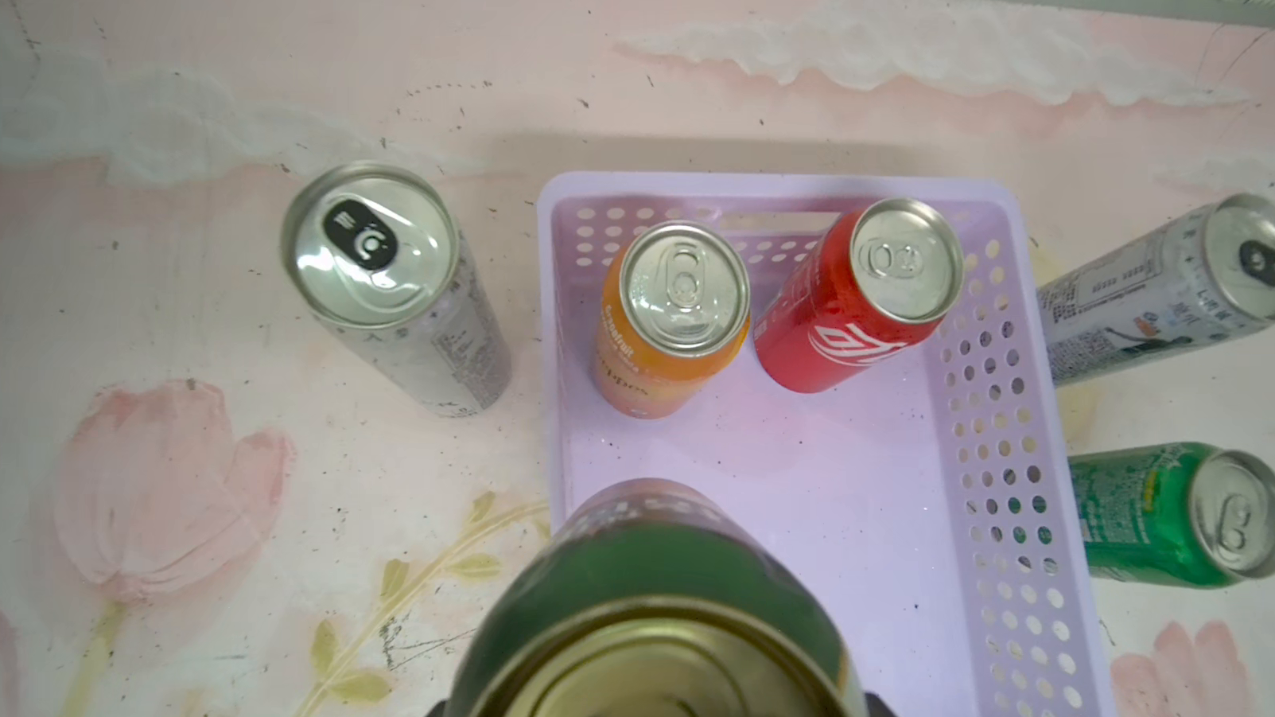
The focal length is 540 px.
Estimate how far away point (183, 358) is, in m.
0.29
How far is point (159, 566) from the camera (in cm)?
27.5
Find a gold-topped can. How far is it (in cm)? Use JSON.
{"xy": [656, 664], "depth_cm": 6.8}
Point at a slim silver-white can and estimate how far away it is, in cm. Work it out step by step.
Pixel: (375, 249)
Opposite edges: (335, 334), (468, 251)
Apparent span = sqrt((468 - 335)^2 + (334 - 251)^2) = 157 px
True span ≈ 4.8 cm
Distance from the camera = focal length * true span / apparent span = 540 * 4.8 / 157 = 16.5 cm
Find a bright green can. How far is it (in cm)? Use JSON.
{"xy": [1186, 518], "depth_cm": 24.0}
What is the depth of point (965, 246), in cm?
31.6
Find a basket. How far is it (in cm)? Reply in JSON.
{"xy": [899, 485], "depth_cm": 34.0}
